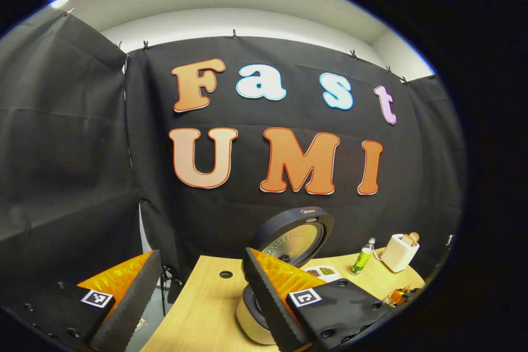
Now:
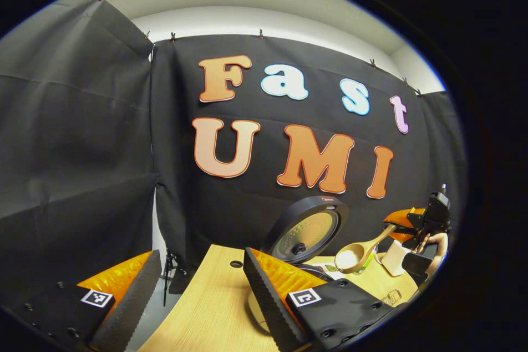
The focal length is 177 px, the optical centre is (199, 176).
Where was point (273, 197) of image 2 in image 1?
[258, 205]
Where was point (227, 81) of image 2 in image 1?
[200, 87]
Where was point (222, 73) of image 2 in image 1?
[195, 79]
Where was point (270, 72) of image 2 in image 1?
[245, 74]
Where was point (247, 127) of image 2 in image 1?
[224, 135]
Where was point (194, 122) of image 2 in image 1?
[171, 134]
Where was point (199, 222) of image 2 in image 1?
[187, 233]
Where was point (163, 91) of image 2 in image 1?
[138, 104]
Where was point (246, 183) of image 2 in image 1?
[229, 192]
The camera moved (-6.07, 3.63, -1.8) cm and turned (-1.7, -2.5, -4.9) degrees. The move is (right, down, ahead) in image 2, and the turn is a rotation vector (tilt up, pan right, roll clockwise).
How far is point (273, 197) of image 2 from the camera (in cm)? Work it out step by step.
In image 1: (258, 205)
Lens distortion: small
Without the rotation = (258, 205) rotated by (1.7, 2.5, 4.9) degrees = (264, 205)
Parallax in x = 264 - 273 = -9 px, too small to triangulate
Estimated depth ≈ 81.4 cm
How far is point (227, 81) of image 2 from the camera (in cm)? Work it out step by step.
In image 1: (200, 87)
Lens distortion: too large to triangulate
Estimated depth ≈ 80.6 cm
